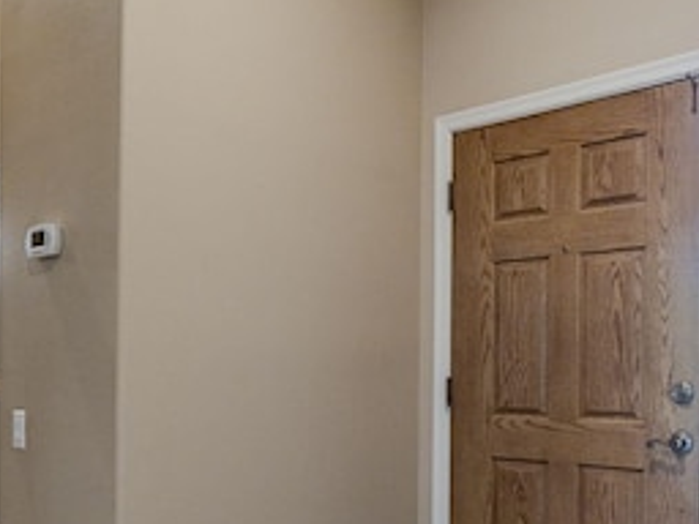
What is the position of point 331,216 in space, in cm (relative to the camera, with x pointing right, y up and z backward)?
(-6, 15, -291)

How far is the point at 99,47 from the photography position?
2.41m

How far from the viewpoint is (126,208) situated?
2274 millimetres

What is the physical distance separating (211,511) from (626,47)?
2.02 m

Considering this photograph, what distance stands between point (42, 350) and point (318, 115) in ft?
3.98

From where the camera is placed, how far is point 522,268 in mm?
2956

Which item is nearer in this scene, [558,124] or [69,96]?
[69,96]

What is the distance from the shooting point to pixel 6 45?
2.78 m

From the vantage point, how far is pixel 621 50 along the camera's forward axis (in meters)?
2.82

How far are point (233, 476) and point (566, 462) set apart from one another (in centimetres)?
116

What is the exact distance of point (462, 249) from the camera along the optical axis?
124 inches

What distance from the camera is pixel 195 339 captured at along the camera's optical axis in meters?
2.40

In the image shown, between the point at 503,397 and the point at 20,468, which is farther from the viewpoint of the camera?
the point at 503,397

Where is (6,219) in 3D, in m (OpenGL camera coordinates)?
(-1.11, 0.13, -2.68)

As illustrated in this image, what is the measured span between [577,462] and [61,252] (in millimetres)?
1814

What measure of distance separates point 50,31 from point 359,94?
3.50 feet

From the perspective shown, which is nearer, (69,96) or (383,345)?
(69,96)

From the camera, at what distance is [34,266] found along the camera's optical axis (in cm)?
252

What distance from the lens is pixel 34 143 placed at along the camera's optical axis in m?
2.61

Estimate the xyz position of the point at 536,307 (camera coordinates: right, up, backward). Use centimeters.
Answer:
(67, -17, -290)

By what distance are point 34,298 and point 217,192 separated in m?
0.66
